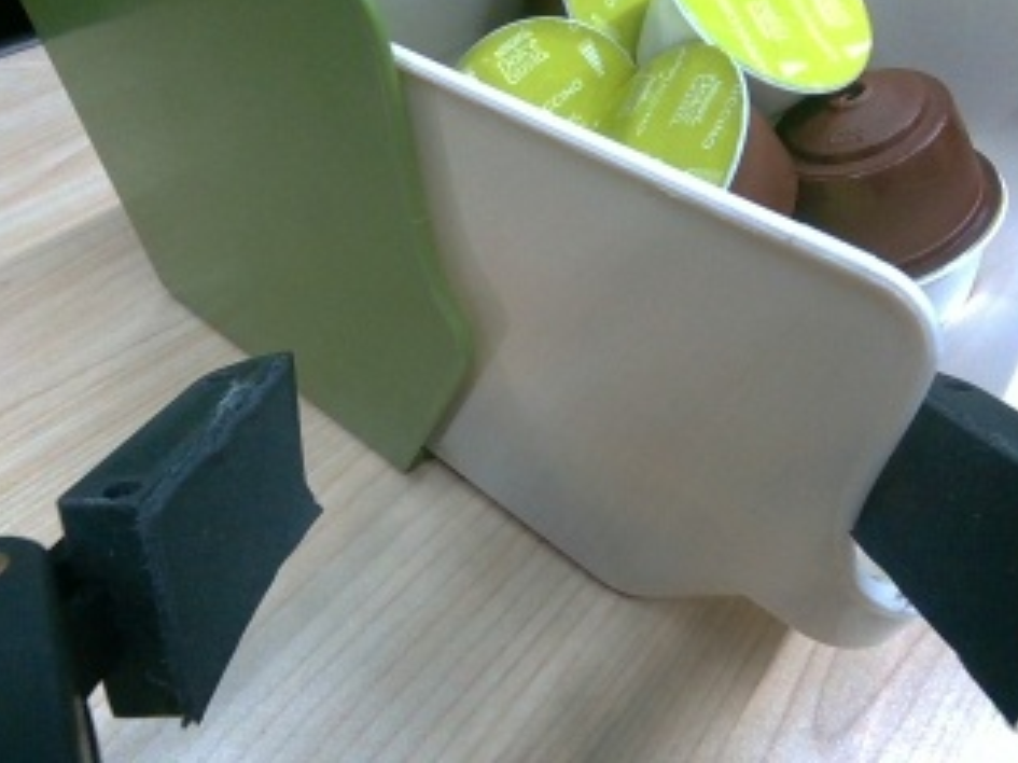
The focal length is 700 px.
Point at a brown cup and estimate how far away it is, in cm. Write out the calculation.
Pixel: (903, 192)
Opposite edges: (838, 96), (937, 266)
Size in the image = sqrt((937 - 838)^2 + (266 - 96)^2) = 197 px
Actual size: about 4.3 cm
Distance = focal length * actual size / size in the image = 700 * 4.3 / 197 = 15.3 cm
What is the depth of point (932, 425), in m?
0.075
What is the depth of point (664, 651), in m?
0.157
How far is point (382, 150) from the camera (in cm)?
10.8
